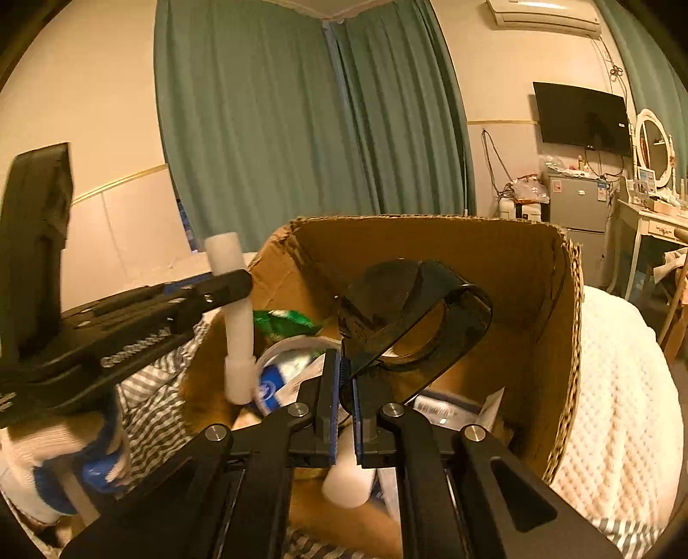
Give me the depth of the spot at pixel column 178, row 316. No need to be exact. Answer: about 4 inches
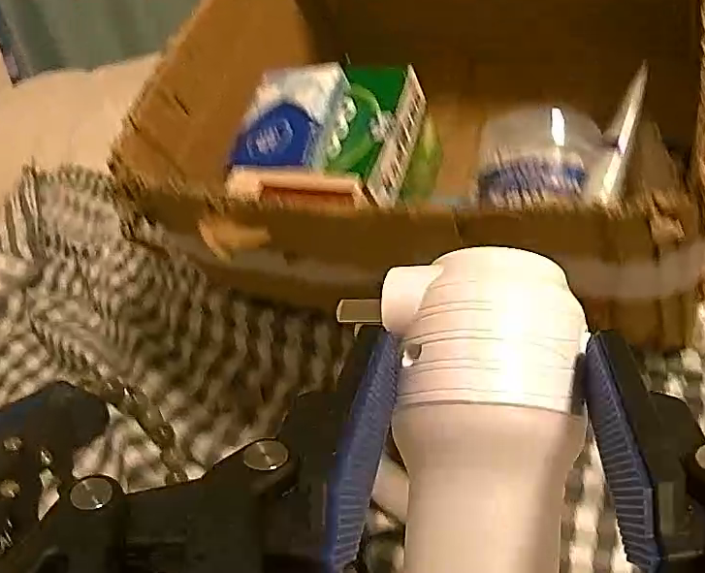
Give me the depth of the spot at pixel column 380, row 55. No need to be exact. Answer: about 17 inches
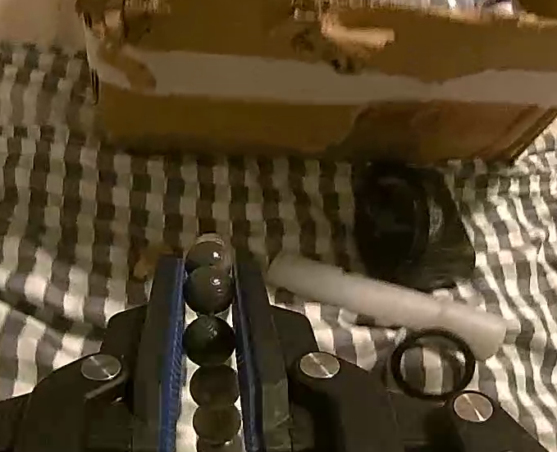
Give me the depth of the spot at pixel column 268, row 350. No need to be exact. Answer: about 4 inches
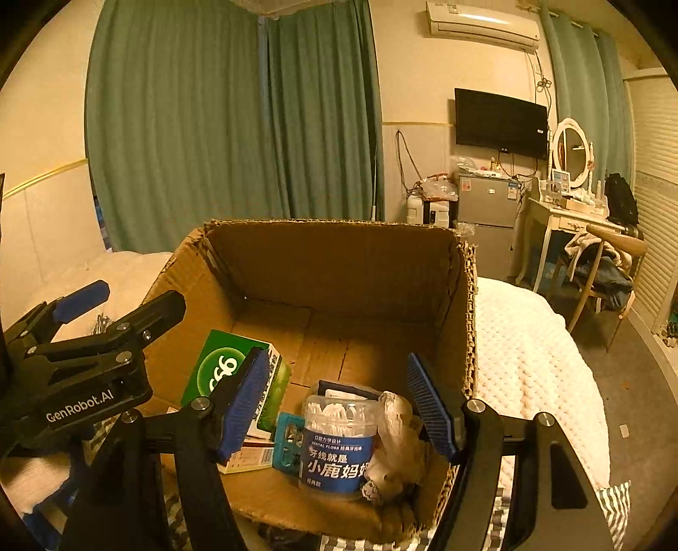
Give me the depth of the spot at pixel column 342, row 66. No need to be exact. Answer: about 60 inches
